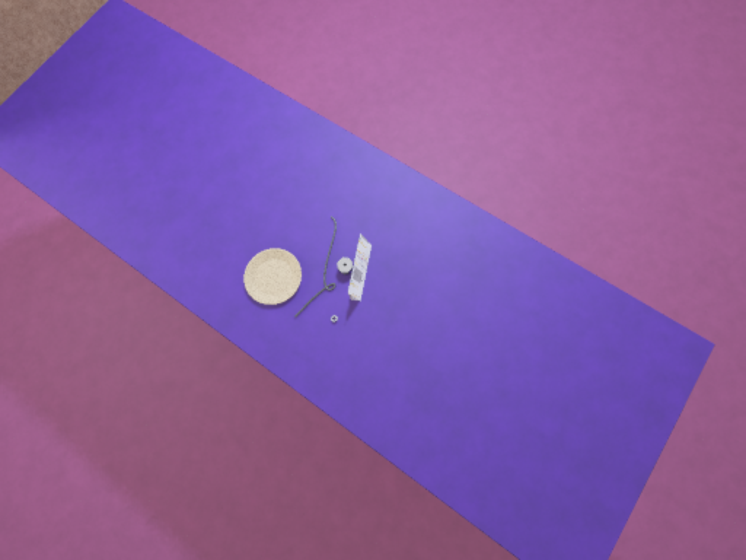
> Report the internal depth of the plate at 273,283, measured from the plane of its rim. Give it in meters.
0.008 m
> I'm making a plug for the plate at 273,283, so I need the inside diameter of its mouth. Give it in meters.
0.129 m
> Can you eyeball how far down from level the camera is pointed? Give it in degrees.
74 degrees
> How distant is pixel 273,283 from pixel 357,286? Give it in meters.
0.202 m
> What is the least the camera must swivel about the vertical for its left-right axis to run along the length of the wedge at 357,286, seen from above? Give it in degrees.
79 degrees
